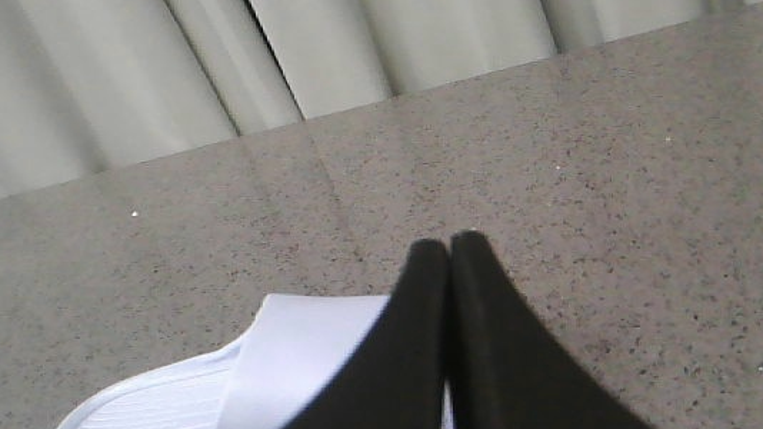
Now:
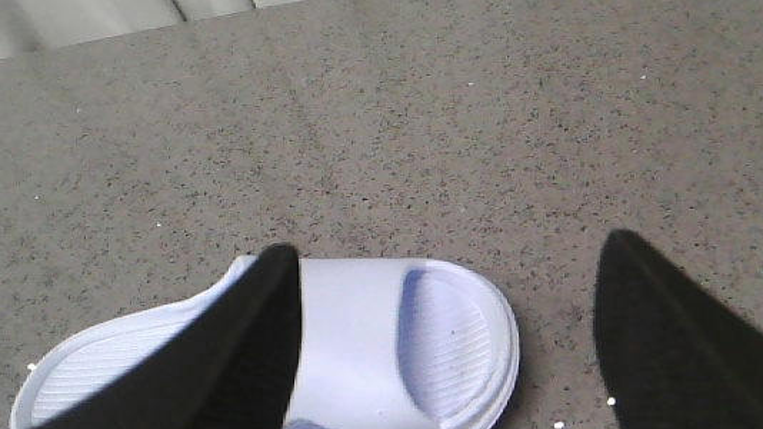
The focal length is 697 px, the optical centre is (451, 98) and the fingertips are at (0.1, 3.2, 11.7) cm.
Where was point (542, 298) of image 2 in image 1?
[569, 335]
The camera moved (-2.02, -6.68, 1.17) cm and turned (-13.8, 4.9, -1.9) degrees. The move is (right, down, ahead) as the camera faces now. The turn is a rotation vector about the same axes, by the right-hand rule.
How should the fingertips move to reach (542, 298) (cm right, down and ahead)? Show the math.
Same point in image 1: (569, 335)
Lens distortion: small
Without the rotation = (569, 335) rotated by (13.8, -4.9, 1.9) degrees = (499, 160)
Disparity in y = 160 − 298 = -138 px
Pixels from centre = 160 − 98 = 62 px
Depth = (focal length × move down − pixels from centre × move ahead) ÷ disparity = (697 × (-6.68) − 62 × 1.17) ÷ (-138) = (-4655.96 − 72.54) ÷ (-138) = -4728.5 ÷ (-138) = 34.3 cm
Right of the camera = (x − centre x) × depth ÷ focal length = (542 − 451) × 34.3 ÷ 697 = 4.5 cm
Down from the camera = (y − centre y) × depth ÷ focal length = (298 − 98) × 34.3 ÷ 697 = 9.8 cm
From the fingertips = (right, down, depth) − fingertips = (4.5, 9.8, 34.3) − (0.1, 3.2, 11.7) = (4.4, 6.6, 22.6) cm
Between the fingers? no
